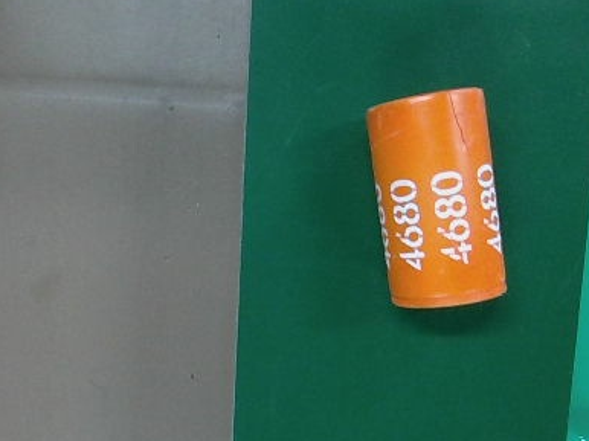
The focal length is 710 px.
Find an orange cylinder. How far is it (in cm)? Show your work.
Location: (431, 141)
Edges: (424, 94), (450, 305)
Apparent span = √((450 − 424)² + (305 − 94)²) = 213 px
Real span ≈ 8.3 cm
Distance from the camera = focal length × real span ÷ apparent span = 710 × 8.3 ÷ 213 = 27.7 cm
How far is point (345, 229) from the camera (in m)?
0.305
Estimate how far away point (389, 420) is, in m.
0.313
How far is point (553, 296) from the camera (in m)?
0.303
